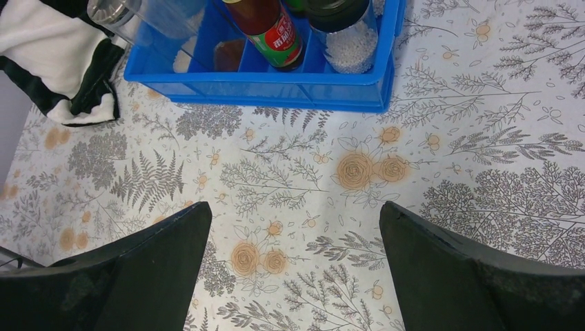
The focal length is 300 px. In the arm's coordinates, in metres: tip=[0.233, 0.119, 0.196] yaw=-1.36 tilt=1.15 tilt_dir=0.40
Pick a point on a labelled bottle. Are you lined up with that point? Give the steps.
Labelled bottle: pixel (261, 16)
Going straight down, the gripper lands at: (365, 223)
Offset right in the picture ≈ -0.072 m
Offset up in the picture ≈ 0.203 m
Picture right, in the arm's axes = (cos(yaw), sin(yaw)) = (cos(-1.36), sin(-1.36)) = (0.209, -0.978)
Picture up, in the arm's axes = (-sin(yaw), cos(yaw)) = (0.978, 0.209)
Move = offset right × picture right + offset up × picture up = -0.072 × (0.209, -0.978) + 0.203 × (0.978, 0.209) = (0.183, 0.113) m
Goal = tip + move = (0.233, 0.119) + (0.183, 0.113) = (0.416, 0.232) m
Length of the move = √(0.183² + 0.113²) = 0.215 m
Lined up (within 0.02 m)? 0.215 ≥ 0.02, so no
